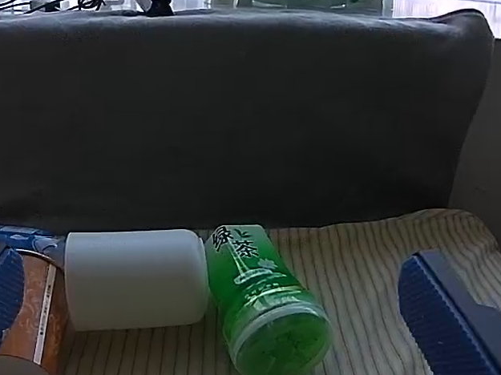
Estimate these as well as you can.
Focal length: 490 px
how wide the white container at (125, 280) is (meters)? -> 0.095 m
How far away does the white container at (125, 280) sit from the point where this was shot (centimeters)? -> 31.5 cm
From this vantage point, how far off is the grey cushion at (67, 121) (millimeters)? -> 476 mm
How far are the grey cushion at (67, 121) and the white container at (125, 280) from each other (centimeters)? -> 21.0 cm
